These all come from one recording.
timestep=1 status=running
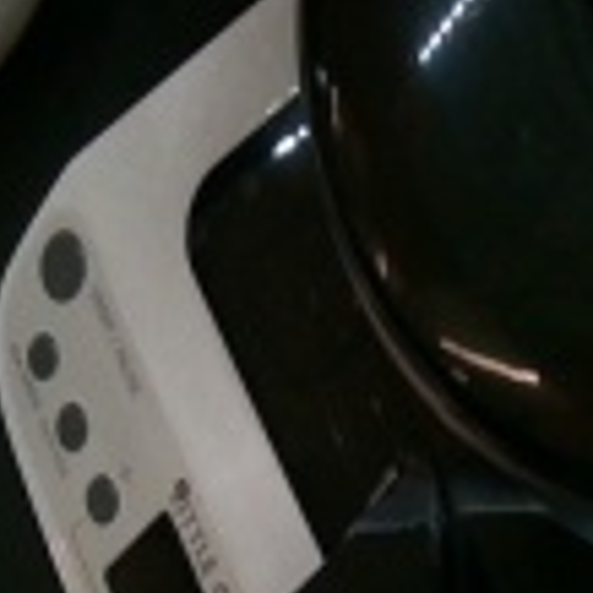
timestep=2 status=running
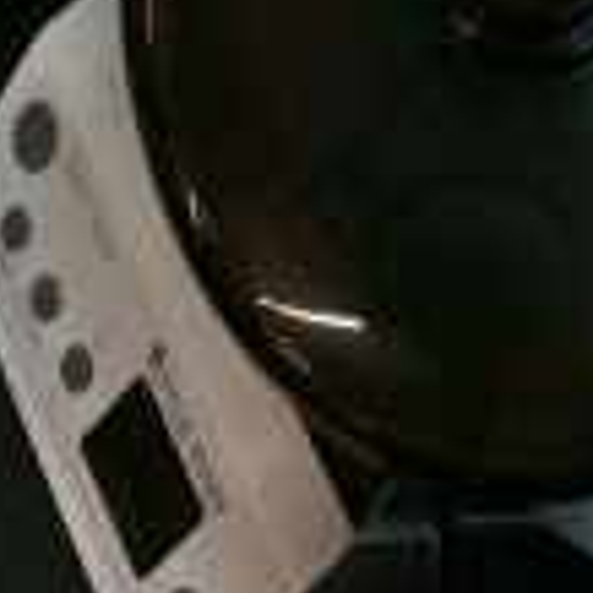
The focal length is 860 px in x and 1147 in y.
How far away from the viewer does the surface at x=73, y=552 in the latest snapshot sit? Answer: Close to 0.205 metres.
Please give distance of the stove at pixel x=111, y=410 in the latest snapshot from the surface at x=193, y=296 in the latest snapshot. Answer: Roughly 0.025 metres.
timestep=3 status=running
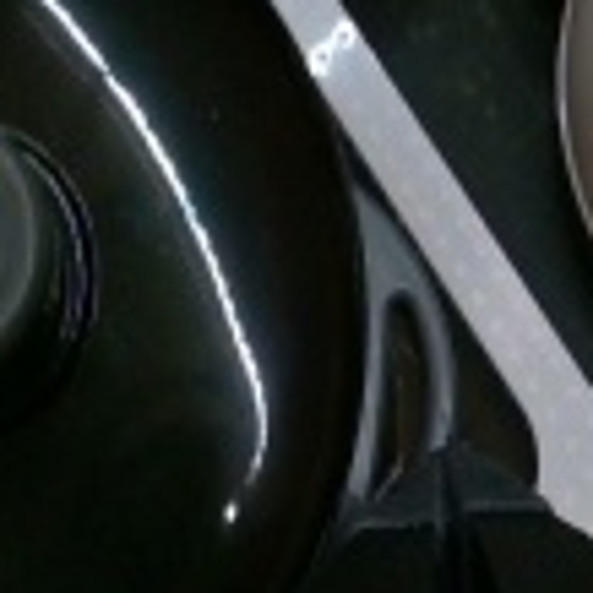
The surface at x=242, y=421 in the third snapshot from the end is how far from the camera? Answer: 0.176 metres or so.
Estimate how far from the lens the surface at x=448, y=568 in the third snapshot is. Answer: It's 0.120 metres away.
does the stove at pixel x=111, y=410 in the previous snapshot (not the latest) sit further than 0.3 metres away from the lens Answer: no
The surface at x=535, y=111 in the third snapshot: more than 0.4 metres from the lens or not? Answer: no
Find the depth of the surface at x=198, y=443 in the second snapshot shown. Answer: 0.173 metres from the camera.
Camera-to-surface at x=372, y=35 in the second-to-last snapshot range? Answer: Somewhere near 0.112 metres.
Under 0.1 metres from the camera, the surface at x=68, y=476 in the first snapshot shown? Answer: no
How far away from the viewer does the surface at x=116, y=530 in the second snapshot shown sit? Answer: Its depth is about 0.178 metres.
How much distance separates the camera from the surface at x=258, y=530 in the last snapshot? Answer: The camera is 0.108 metres from the surface at x=258, y=530 in the last snapshot.
